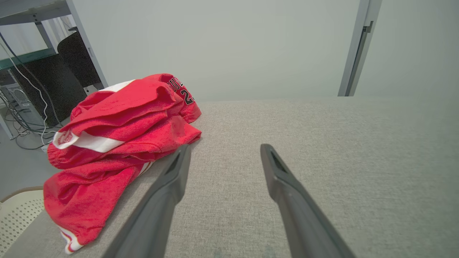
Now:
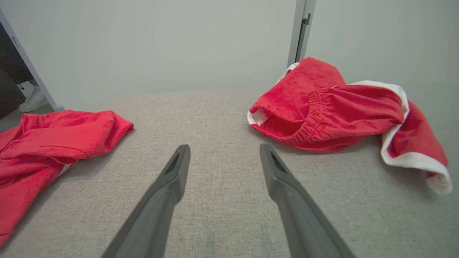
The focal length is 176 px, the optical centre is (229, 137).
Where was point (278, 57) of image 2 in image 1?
[333, 67]
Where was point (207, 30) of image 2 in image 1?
[261, 41]
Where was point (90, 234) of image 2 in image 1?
[173, 238]
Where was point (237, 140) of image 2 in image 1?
[307, 157]
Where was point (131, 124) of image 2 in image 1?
[199, 132]
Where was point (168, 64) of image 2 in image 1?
[219, 73]
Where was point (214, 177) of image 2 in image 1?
hidden
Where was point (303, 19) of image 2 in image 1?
[364, 27]
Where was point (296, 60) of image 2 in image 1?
[353, 70]
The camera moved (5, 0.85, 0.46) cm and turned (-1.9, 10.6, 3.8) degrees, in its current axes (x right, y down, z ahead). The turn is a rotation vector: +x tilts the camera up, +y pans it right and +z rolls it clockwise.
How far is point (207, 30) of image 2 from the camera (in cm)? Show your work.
Match in image 1: (261, 41)
Lens distortion: small
Corrected for the turn = (261, 41) rotated by (1.9, -10.6, -3.8) degrees = (222, 34)
Disparity in x = 222 - 207 = 15 px
Pixels from centre = 222 - 229 = -7 px
Depth = (focal length · move right - pixels from centre · move ahead) / disparity = (176 · 5 - (-7) · 0.46) / 15 = (880 - (-3.22)) / 15 = 883.22 / 15 = 58.9 cm
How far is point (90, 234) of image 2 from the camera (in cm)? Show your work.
Match in image 1: (173, 238)
Lens distortion: too large to triangulate
Estimated depth ≈ 15.9 cm
